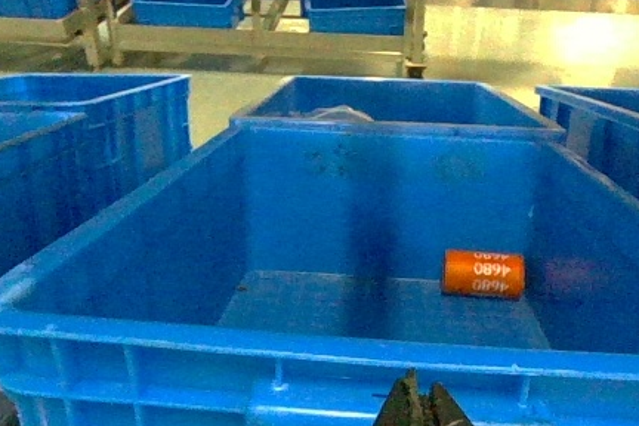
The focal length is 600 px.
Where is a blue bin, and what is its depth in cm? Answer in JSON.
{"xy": [632, 135], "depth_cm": 67.9}
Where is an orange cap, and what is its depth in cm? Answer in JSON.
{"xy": [474, 272], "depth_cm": 58.4}
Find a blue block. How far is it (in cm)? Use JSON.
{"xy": [138, 123], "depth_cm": 82.0}
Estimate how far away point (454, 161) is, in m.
0.592
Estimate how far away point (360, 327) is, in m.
0.554
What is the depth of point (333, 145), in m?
0.590
